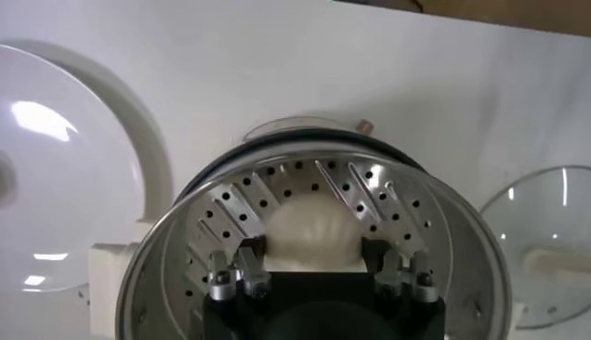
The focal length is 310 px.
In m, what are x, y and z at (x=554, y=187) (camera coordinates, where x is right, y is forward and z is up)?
(0.380, 0.438, -0.025)

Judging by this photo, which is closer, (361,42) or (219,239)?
(219,239)

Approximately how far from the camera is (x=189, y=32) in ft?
1.182

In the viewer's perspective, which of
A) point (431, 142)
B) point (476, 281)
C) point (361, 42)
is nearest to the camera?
point (476, 281)

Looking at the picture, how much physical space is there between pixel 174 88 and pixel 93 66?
9.6 centimetres

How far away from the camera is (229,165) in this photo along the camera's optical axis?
0.204m

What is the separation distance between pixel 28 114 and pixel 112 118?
0.370 ft

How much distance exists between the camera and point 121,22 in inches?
13.89

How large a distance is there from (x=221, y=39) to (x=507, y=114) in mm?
390

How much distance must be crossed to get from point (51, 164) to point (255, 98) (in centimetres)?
27.7

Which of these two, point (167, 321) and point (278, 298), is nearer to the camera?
point (278, 298)

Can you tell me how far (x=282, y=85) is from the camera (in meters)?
0.385

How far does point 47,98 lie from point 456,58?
1.670 ft

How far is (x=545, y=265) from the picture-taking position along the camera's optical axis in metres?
0.423

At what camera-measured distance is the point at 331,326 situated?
123 millimetres

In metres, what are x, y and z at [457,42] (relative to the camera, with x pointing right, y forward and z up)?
(0.206, 0.382, 0.162)

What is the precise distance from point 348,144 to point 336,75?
20.1 centimetres

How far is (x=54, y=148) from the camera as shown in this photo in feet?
1.271

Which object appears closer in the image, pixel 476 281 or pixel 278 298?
pixel 278 298

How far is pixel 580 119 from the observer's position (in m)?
0.415

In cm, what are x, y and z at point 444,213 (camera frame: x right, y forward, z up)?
(13.7, 27.7, -4.0)

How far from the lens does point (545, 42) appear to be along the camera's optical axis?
15.20 inches

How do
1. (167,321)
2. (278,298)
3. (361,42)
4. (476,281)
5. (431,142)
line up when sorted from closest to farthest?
(278,298) → (476,281) → (167,321) → (361,42) → (431,142)
